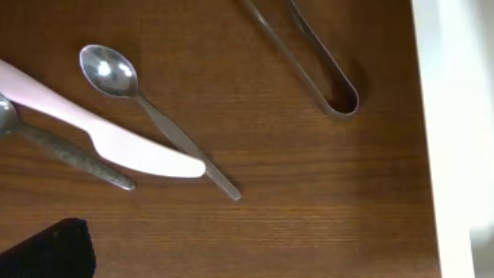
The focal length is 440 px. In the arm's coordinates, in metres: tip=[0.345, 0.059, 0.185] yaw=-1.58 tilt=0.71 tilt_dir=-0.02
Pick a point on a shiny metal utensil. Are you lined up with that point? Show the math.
Shiny metal utensil: pixel (339, 106)
Where the gripper would land if lowered straight down: (297, 212)
Offset right in the picture ≈ 0.027 m
Offset up in the picture ≈ 0.069 m
Picture right, in the arm's axes = (cos(yaw), sin(yaw)) = (cos(-1.58), sin(-1.58)) = (-0.009, -1.000)
Picture up, in the arm's axes = (-sin(yaw), cos(yaw)) = (1.000, -0.009)
Move = offset right * picture right + offset up * picture up = 0.027 * (-0.009, -1.000) + 0.069 * (1.000, -0.009) = (0.069, -0.028) m
Target = tip + move = (0.345, 0.059) + (0.069, -0.028) = (0.414, 0.031) m
Distance to move = sqrt(0.069^2 + (-0.028)^2) = 0.074 m
Lined up (within 0.02 m)? 0.074 >= 0.02, so no
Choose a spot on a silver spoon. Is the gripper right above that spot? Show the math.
Silver spoon: pixel (107, 68)
Where the gripper would land if lowered straight down: (297, 212)
Offset right in the picture ≈ -0.124 m
Offset up in the picture ≈ 0.088 m
Picture right, in the arm's axes = (cos(yaw), sin(yaw)) = (cos(-1.58), sin(-1.58)) = (-0.009, -1.000)
Picture up, in the arm's axes = (-sin(yaw), cos(yaw)) = (1.000, -0.009)
Move = offset right * picture right + offset up * picture up = -0.124 * (-0.009, -1.000) + 0.088 * (1.000, -0.009) = (0.089, 0.123) m
Target = tip + move = (0.345, 0.059) + (0.089, 0.123) = (0.434, 0.182) m
Distance to move = sqrt(0.089^2 + 0.123^2) = 0.152 m
Lined up (within 0.02 m)? 0.152 >= 0.02, so no
